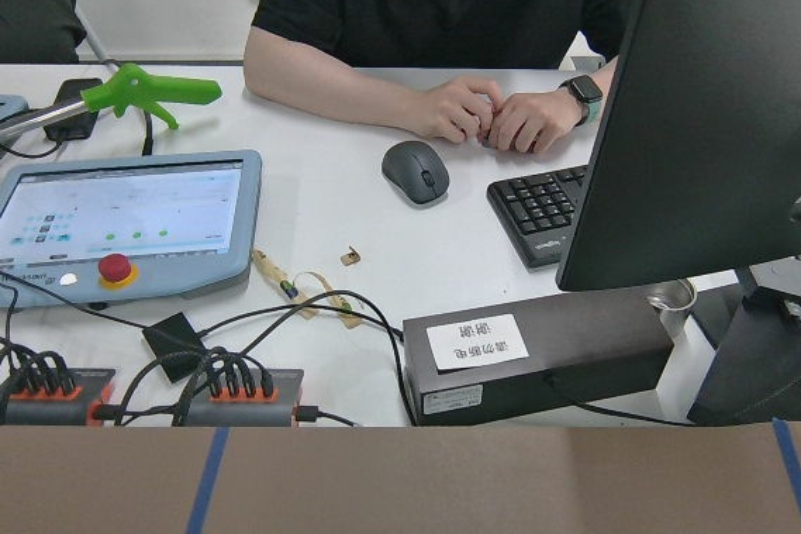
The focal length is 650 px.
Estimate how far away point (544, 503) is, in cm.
42.9
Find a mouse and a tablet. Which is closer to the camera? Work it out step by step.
Mouse: at (414, 166), depth ≈ 79.2 cm
Tablet: at (102, 230), depth ≈ 70.6 cm
Depths: 70.6 < 79.2
Closer: tablet
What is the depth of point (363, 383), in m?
0.611
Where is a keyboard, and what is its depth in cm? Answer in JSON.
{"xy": [532, 205], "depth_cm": 76.5}
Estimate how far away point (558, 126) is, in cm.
83.2
